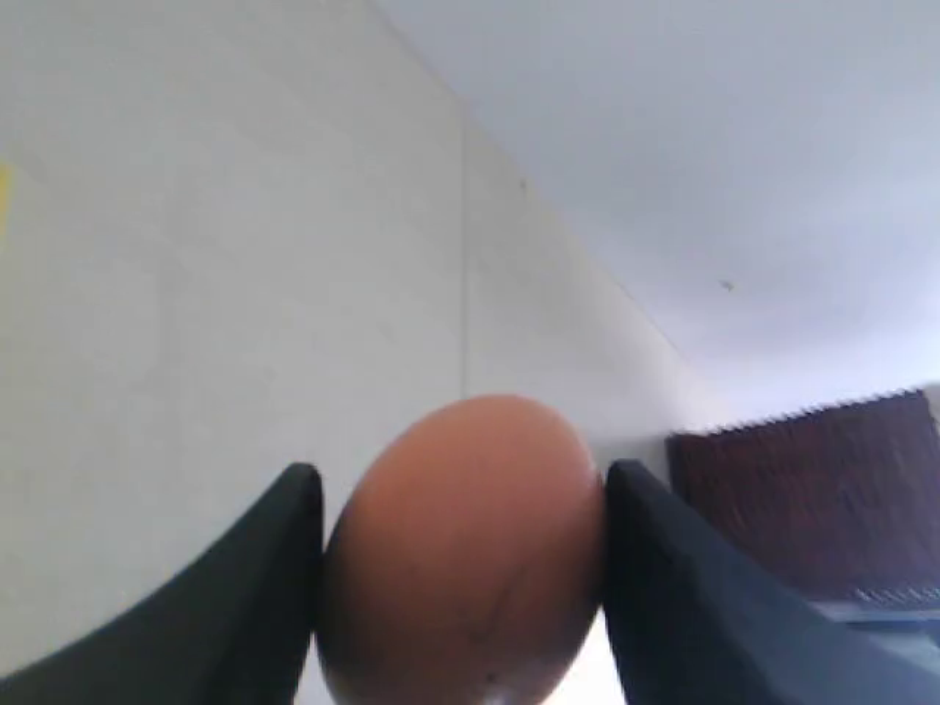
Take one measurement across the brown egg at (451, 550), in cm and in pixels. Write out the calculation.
True size ≈ 3.9 cm
Endpoints: (328, 550), (602, 550)
Size in the image = 602 − 328 = 274 px
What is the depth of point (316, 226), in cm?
38.4
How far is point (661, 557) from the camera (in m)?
0.09
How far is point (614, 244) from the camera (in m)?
0.77
